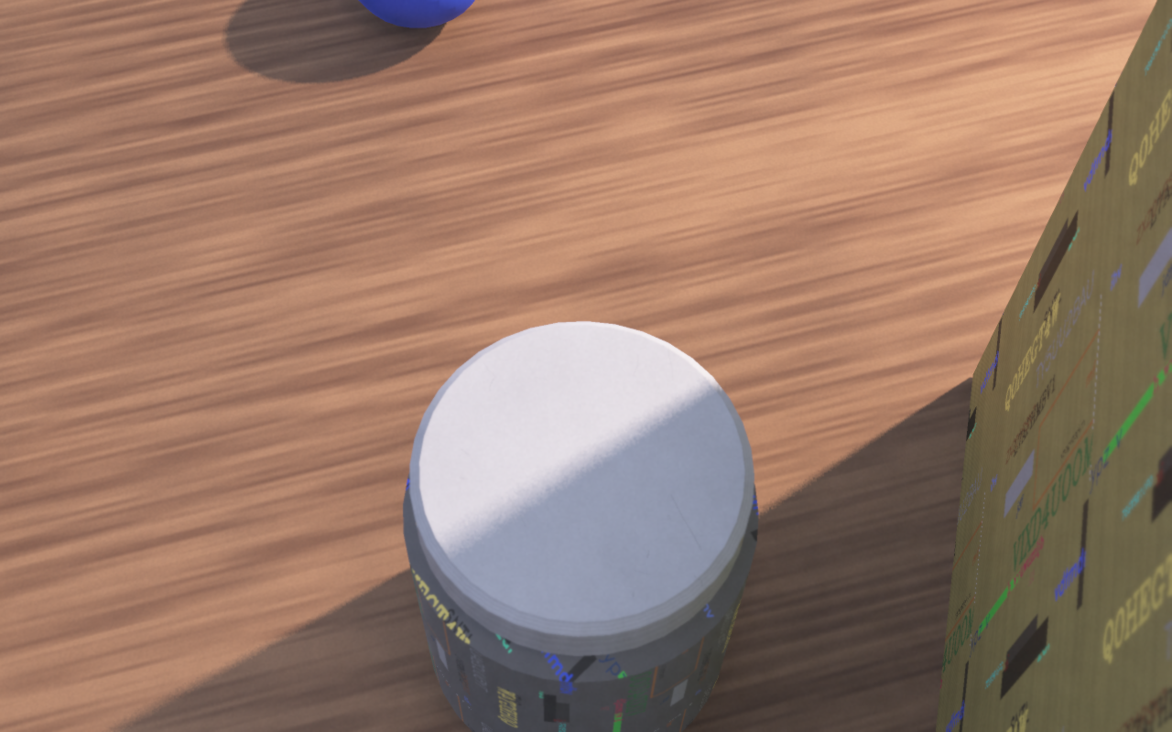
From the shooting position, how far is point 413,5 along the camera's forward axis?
43.5 centimetres

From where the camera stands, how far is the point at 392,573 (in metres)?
0.38

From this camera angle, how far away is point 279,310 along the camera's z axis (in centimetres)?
41.5

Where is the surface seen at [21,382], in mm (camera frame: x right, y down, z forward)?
(-144, 4, 404)

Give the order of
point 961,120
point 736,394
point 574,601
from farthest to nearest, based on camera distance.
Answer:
point 961,120 > point 736,394 > point 574,601

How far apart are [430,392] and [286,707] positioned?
0.287 feet

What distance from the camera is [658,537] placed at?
0.934 feet

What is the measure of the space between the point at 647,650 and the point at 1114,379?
0.10m

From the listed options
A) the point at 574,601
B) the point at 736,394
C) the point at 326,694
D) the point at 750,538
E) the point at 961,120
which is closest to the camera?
the point at 574,601

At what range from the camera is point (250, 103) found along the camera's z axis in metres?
0.45

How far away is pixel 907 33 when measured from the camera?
463 millimetres

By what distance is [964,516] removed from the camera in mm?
380

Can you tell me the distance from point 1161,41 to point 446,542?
0.15 meters

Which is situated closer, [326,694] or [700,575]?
[700,575]

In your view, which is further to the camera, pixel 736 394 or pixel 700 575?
pixel 736 394

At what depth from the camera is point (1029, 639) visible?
0.29 metres

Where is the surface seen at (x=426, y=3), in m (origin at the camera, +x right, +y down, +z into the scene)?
(-0.044, -0.100, 0.435)

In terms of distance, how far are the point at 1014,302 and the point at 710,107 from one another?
119mm

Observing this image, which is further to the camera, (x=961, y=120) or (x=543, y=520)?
(x=961, y=120)

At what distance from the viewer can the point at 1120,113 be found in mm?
295

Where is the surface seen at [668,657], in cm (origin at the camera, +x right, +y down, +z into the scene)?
(1.5, 5.4, 29.4)

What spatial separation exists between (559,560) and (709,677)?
70 millimetres
